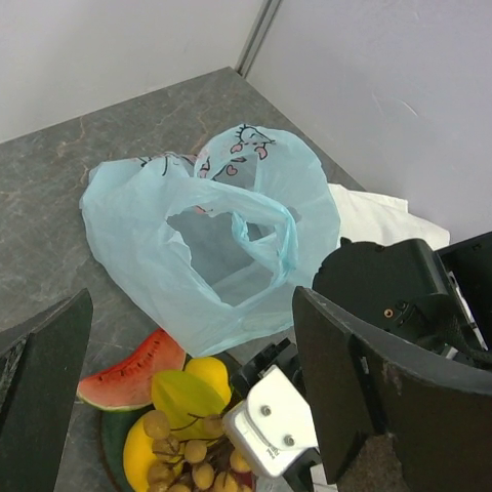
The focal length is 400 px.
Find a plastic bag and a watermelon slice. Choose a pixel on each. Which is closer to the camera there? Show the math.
Plastic bag: pixel (208, 238), depth ≈ 65.2 cm
Watermelon slice: pixel (120, 388), depth ≈ 45.3 cm
Depths: 45.3 < 65.2
Answer: watermelon slice
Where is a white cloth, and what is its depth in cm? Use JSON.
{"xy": [379, 219], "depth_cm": 78.4}
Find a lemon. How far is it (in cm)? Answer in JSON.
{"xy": [208, 369], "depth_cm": 47.8}
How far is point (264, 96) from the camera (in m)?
0.984
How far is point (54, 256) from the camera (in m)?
0.573
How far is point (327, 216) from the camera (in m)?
0.497
